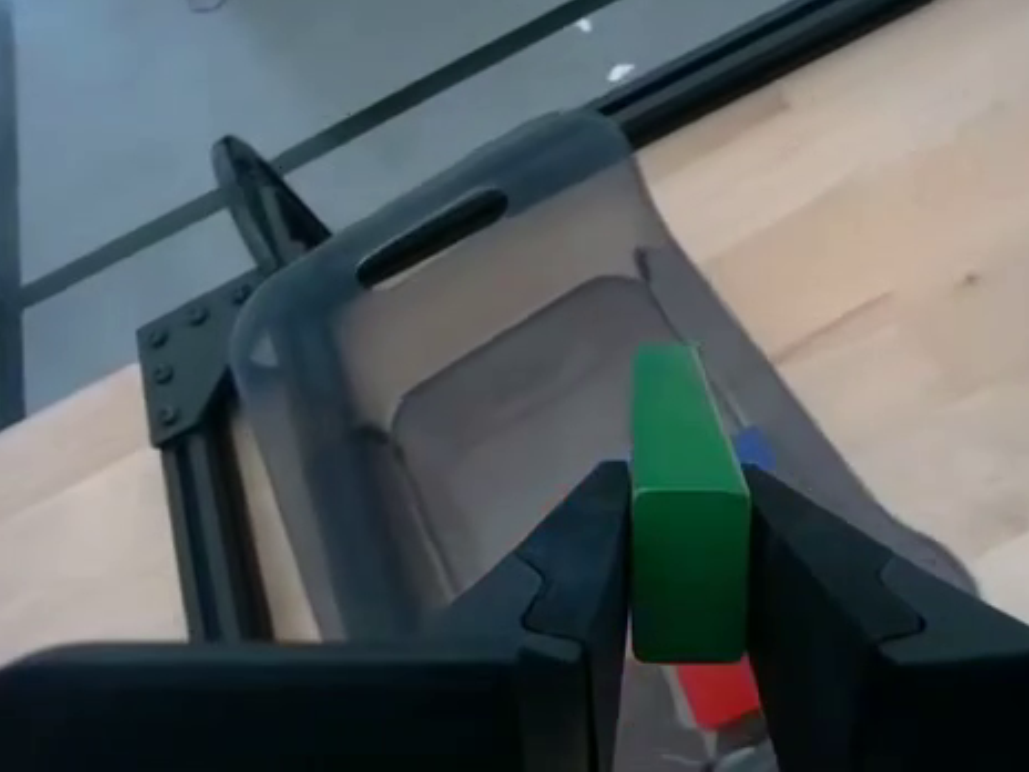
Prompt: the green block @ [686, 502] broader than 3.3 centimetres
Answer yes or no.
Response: No

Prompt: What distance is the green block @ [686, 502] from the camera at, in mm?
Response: About 85 millimetres

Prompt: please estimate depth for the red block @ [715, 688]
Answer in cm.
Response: About 20.6 centimetres

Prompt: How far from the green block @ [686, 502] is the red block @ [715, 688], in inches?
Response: About 5.7 inches

